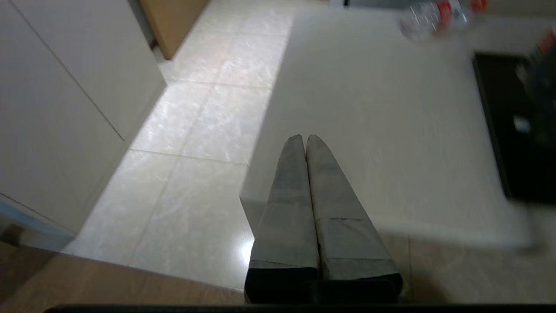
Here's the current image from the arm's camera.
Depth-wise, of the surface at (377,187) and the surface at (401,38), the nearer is the surface at (377,187).
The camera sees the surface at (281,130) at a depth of 0.53 m.
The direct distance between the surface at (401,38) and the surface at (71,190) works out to 1.49 m.
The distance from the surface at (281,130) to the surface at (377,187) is 0.20 m.
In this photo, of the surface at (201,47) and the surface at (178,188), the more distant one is the surface at (201,47).
